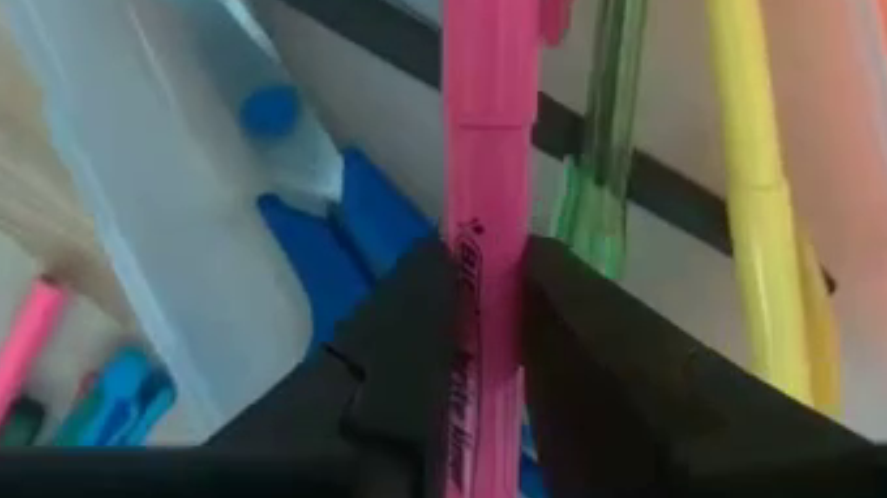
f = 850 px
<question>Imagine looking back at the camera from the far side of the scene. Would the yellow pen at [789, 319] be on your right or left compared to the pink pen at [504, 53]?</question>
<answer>Left</answer>
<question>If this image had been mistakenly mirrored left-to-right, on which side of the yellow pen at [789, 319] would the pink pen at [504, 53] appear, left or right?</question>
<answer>Right</answer>
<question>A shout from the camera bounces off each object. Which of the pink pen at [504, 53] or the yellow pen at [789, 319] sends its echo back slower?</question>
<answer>The yellow pen</answer>
